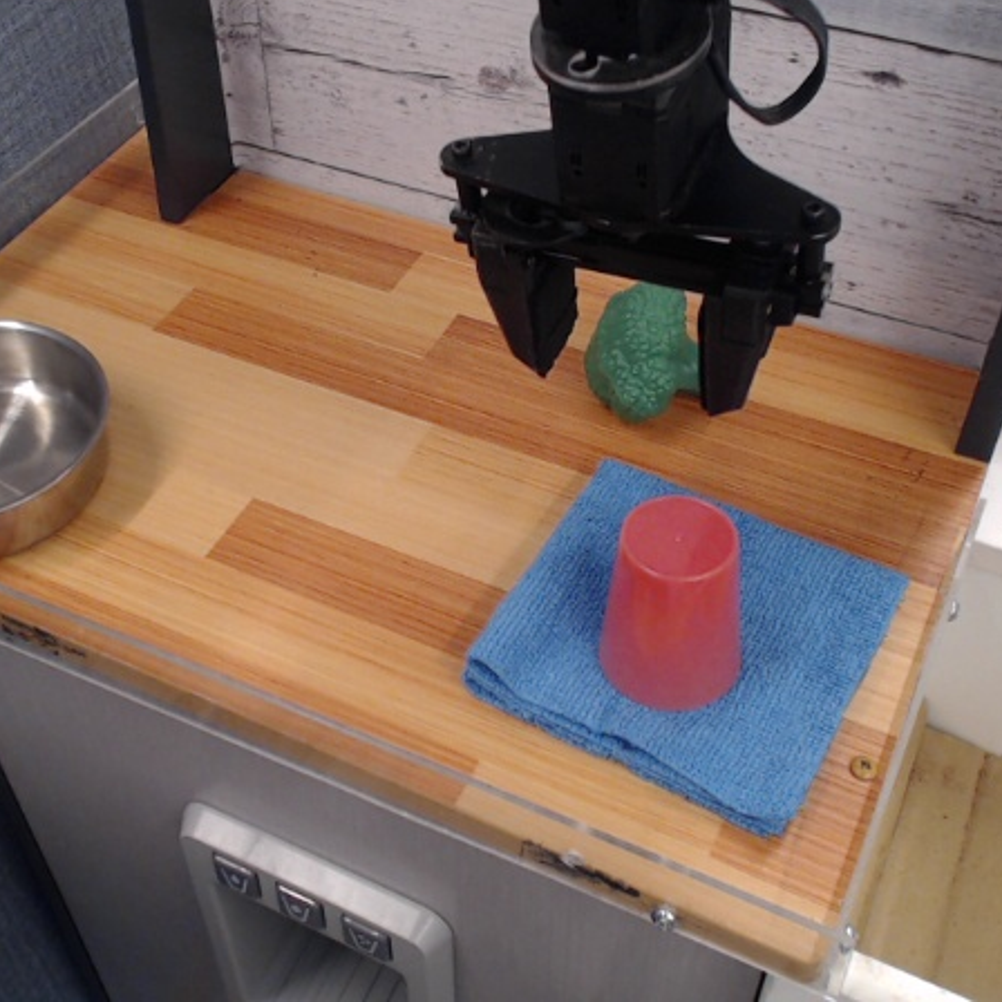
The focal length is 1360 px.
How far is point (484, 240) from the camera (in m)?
0.355
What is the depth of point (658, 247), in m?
0.346
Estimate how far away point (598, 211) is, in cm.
33.2
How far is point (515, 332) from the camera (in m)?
0.379
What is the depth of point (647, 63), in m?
0.291
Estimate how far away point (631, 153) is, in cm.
31.3
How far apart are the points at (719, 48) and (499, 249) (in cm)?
7.3
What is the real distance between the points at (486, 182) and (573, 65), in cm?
5.7
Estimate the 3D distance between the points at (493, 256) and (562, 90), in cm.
6.7
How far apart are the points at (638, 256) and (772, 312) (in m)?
0.037
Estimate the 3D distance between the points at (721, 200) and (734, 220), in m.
0.008
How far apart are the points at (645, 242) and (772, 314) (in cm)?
3.7
